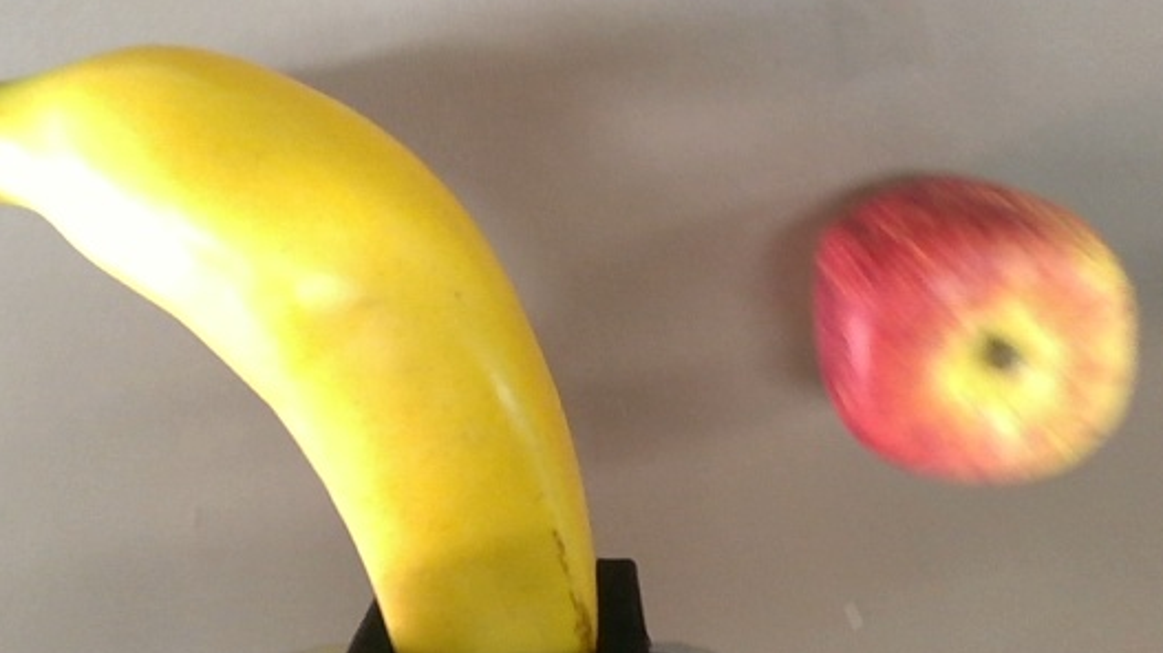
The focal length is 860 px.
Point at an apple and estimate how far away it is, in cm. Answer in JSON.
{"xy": [974, 309], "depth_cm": 17.8}
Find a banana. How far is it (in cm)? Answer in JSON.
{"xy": [219, 186], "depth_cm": 10.9}
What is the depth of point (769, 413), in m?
0.256
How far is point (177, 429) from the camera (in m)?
0.262
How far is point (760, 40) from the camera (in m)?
0.218
